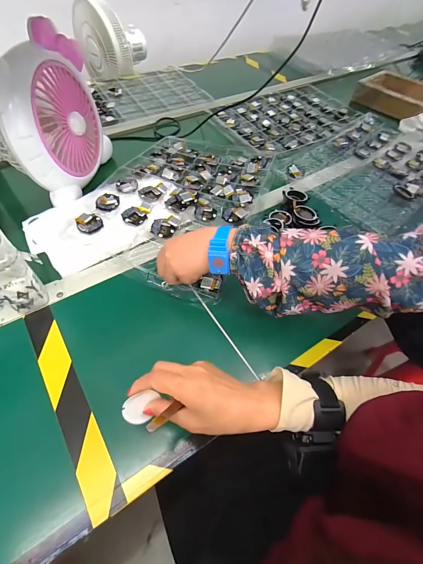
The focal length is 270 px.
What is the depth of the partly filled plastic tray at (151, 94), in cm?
87.5
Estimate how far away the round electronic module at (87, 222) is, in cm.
48.8
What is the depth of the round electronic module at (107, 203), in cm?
52.0
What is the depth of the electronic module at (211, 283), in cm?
46.4
